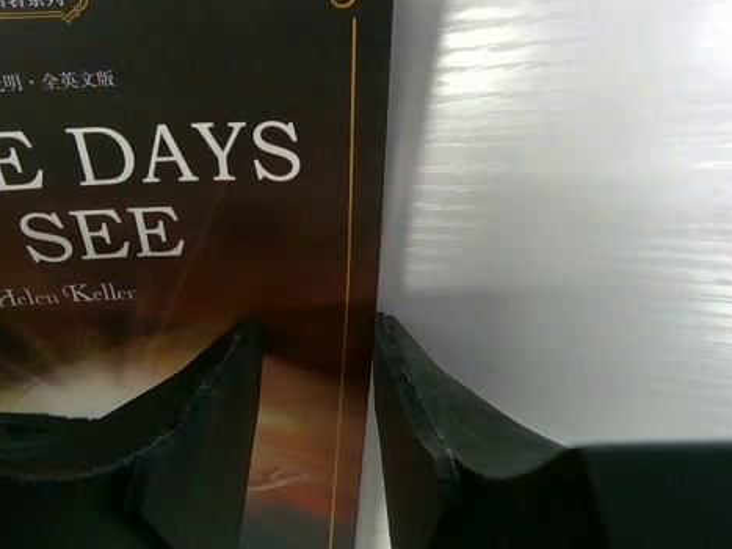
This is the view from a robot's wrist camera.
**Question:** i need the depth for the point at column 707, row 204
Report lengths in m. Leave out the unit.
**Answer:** 0.116

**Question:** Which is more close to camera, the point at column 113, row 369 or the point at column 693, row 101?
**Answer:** point at column 693, row 101

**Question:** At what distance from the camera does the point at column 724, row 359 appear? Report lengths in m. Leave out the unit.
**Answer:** 0.126

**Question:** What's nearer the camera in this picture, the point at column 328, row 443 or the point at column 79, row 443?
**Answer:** point at column 79, row 443

